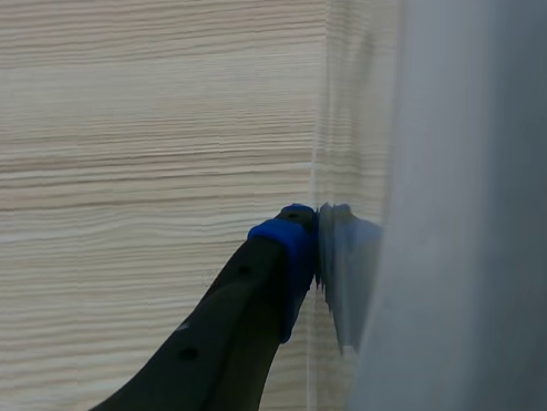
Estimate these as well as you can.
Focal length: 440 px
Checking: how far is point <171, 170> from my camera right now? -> 20.8 cm
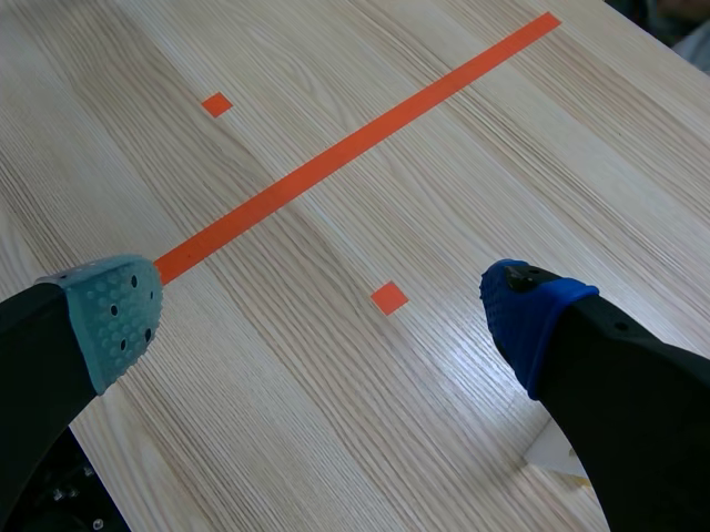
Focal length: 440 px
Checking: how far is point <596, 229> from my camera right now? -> 34.4 cm
